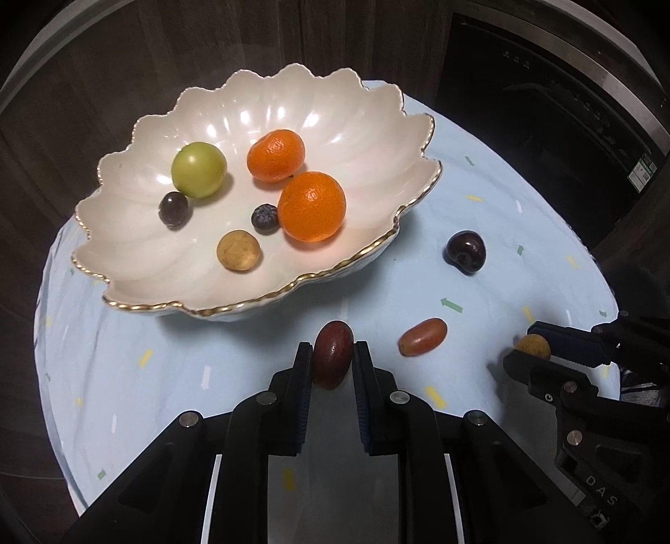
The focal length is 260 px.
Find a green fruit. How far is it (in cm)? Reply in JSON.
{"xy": [199, 169], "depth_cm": 16.5}
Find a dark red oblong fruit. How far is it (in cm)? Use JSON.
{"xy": [333, 352], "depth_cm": 11.3}
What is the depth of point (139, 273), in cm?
13.7
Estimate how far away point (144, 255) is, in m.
0.157
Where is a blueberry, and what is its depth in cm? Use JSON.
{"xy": [265, 218], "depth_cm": 16.8}
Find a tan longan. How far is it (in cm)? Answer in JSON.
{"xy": [239, 250], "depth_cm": 14.8}
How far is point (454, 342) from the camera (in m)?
0.146
